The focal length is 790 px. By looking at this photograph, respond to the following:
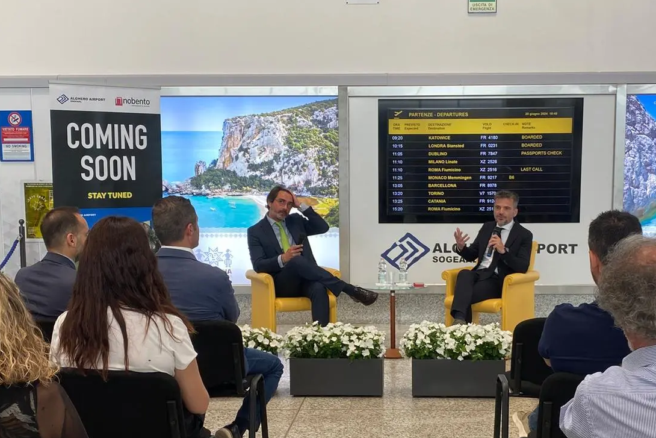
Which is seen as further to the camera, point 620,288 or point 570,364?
point 570,364

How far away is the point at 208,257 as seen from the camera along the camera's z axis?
336 inches

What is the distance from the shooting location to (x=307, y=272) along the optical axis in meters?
7.16

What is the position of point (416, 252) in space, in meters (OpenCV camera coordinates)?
(0.93, 0.35, 8.25)

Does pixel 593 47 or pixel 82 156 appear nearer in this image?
pixel 82 156

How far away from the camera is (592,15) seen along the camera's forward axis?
7928mm

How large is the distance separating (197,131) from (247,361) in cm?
445

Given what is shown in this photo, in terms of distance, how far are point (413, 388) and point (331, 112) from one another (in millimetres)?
3549

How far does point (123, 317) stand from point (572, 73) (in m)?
6.13

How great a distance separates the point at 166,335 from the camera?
3121mm

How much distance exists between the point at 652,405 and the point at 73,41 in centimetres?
769

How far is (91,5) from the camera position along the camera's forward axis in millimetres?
8396

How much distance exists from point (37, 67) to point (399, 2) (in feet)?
12.3

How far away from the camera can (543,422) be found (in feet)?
9.59

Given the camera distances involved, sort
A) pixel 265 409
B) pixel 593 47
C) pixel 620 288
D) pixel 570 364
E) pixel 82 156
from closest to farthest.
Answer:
pixel 620 288 < pixel 570 364 < pixel 265 409 < pixel 82 156 < pixel 593 47

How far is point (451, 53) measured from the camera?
26.6ft

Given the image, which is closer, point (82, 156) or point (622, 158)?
point (82, 156)

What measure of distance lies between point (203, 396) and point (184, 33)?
590 cm

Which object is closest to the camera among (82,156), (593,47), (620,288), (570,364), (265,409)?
(620,288)

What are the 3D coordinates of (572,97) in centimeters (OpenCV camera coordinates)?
(249, -123, 800)

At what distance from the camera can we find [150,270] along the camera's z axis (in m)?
3.20

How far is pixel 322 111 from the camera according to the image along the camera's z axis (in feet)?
27.4

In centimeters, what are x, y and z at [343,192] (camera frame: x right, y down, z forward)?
(17, -27, 832)
